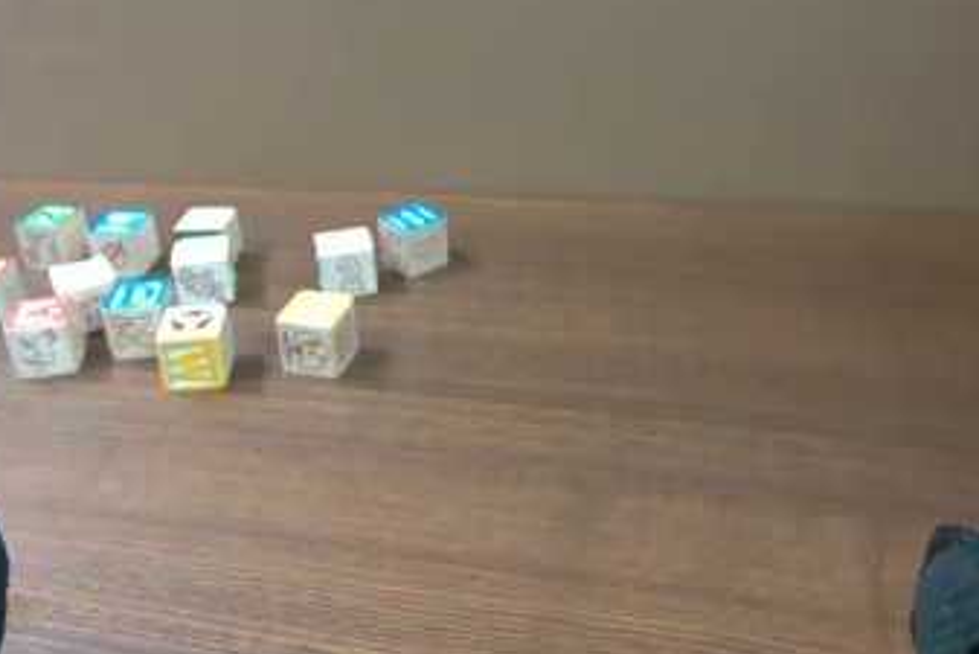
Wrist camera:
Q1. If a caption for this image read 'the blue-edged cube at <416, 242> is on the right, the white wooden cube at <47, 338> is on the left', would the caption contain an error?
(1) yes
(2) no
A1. (2) no

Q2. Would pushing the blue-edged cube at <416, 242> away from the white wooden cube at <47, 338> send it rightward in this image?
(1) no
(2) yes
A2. (2) yes

